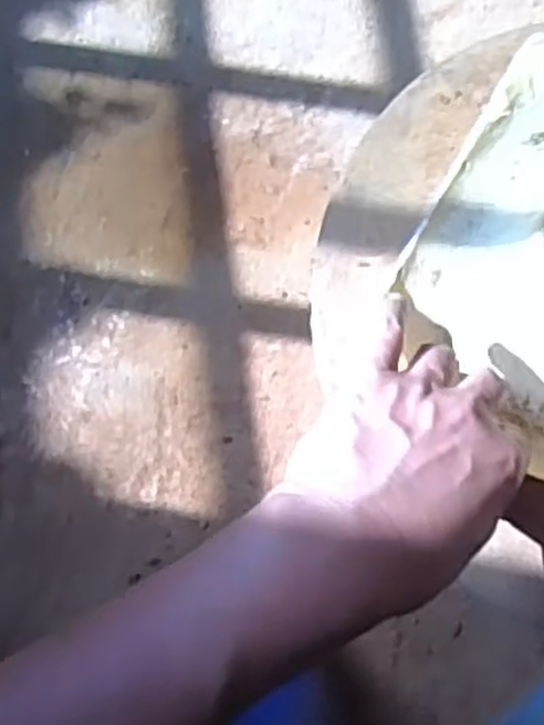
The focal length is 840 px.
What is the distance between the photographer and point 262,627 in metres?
0.297

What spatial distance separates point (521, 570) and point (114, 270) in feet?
1.616

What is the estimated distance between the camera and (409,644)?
73.6 centimetres

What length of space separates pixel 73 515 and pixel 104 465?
50 millimetres

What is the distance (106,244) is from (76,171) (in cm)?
8.5

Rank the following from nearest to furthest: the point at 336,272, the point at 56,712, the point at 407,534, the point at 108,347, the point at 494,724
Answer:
the point at 56,712
the point at 407,534
the point at 336,272
the point at 494,724
the point at 108,347

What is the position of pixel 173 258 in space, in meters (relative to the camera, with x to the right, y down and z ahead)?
(-0.096, -0.102, 0.817)

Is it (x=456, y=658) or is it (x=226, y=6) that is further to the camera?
(x=226, y=6)

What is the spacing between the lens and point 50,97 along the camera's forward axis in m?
0.862

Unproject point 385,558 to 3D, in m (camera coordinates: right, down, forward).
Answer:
(0.042, 0.071, 0.316)

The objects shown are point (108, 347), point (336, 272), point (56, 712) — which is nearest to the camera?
point (56, 712)

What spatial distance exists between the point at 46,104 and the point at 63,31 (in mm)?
89

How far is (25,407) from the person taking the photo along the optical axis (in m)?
0.800

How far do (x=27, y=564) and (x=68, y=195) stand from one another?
34.7cm

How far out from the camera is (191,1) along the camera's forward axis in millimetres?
881

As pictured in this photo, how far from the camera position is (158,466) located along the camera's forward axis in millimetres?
783

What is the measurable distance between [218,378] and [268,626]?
507 mm

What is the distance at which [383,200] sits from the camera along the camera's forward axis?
52.9 cm

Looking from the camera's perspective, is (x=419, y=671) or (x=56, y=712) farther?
(x=419, y=671)

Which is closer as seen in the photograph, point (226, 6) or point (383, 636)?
point (383, 636)

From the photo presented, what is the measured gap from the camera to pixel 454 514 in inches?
13.12

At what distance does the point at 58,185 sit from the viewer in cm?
84.1

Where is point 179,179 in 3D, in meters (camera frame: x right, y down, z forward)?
(-0.092, -0.183, 0.831)
